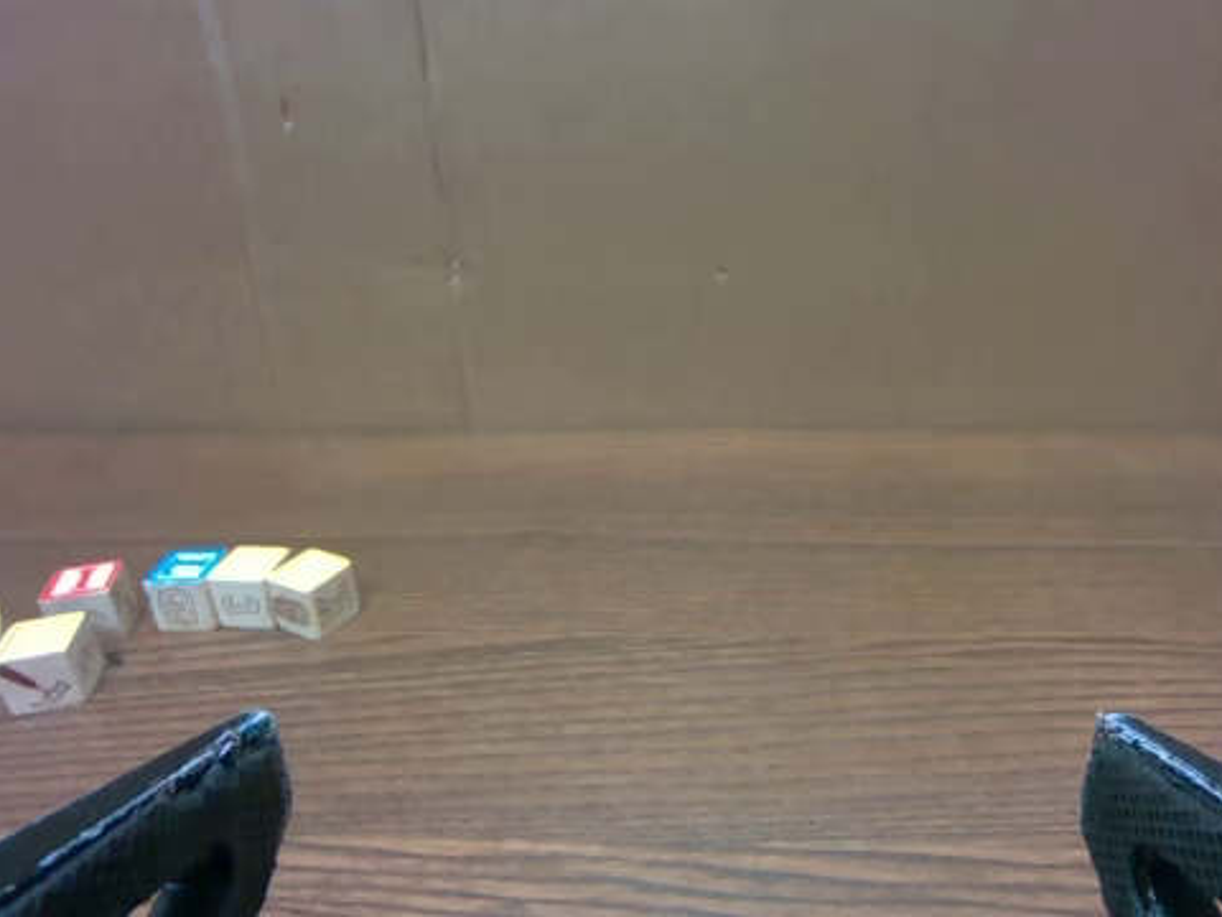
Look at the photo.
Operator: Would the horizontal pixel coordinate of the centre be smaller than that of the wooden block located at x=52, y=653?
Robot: no
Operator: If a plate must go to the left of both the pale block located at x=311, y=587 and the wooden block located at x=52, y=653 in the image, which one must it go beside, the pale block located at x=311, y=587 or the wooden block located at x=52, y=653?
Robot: the wooden block
